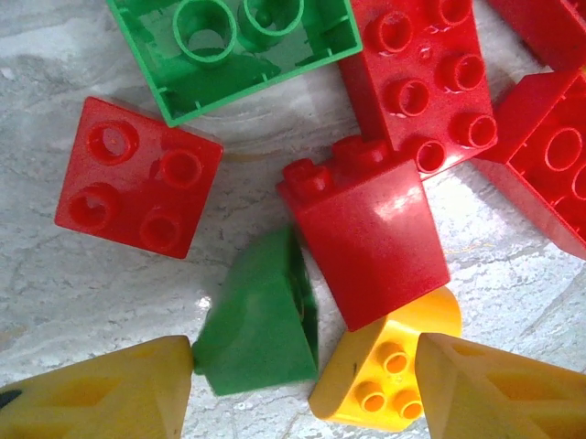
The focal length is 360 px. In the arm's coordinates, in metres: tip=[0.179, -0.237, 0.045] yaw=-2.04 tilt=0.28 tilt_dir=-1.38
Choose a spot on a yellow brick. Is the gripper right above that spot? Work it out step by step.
Yellow brick: at (385, 370)
Spot straight below the gripper: (302, 355)
Error right in the image: about 0.031 m
Error up in the image: about -0.020 m
Image right, in the arm's axes = (cos(yaw), sin(yaw)) = (cos(-2.04), sin(-2.04)) = (-0.452, -0.892)
Image up, in the arm's axes = (-sin(yaw), cos(yaw)) = (0.892, -0.452)
Move = error right * image right + error up * image up = 0.031 * (-0.452, -0.892) + (-0.020) * (0.892, -0.452) = (-0.032, -0.019) m
Target = tip + move = (0.179, -0.237) + (-0.032, -0.019) = (0.147, -0.256) m
Length of the move = sqrt((-0.032)^2 + (-0.019)^2) = 0.037 m
Lined up (within 0.02 m)? 0.037 >= 0.02, so no
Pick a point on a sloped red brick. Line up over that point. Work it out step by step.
Sloped red brick: at (371, 242)
Spot straight below the gripper: (302, 355)
Error right in the image: about 0.018 m
Error up in the image: about 0.029 m
Image right, in the arm's axes = (cos(yaw), sin(yaw)) = (cos(-2.04), sin(-2.04)) = (-0.452, -0.892)
Image up, in the arm's axes = (-sin(yaw), cos(yaw)) = (0.892, -0.452)
Move = error right * image right + error up * image up = 0.018 * (-0.452, -0.892) + 0.029 * (0.892, -0.452) = (0.018, -0.029) m
Target = tip + move = (0.179, -0.237) + (0.018, -0.029) = (0.197, -0.266) m
Length of the move = sqrt(0.018^2 + (-0.029)^2) = 0.034 m
Lined up to begin with (within 0.02 m)? 0.034 >= 0.02, so no
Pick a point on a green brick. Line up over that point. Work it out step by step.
Green brick: at (247, 50)
Spot straight below the gripper: (302, 355)
Error right in the image: about -0.008 m
Error up in the image: about 0.076 m
Image right, in the arm's axes = (cos(yaw), sin(yaw)) = (cos(-2.04), sin(-2.04)) = (-0.452, -0.892)
Image up, in the arm's axes = (-sin(yaw), cos(yaw)) = (0.892, -0.452)
Move = error right * image right + error up * image up = -0.008 * (-0.452, -0.892) + 0.076 * (0.892, -0.452) = (0.071, -0.027) m
Target = tip + move = (0.179, -0.237) + (0.071, -0.027) = (0.250, -0.264) m
Length of the move = sqrt(0.071^2 + (-0.027)^2) = 0.076 m
Lined up to begin with (within 0.02 m)? 0.076 >= 0.02, so no
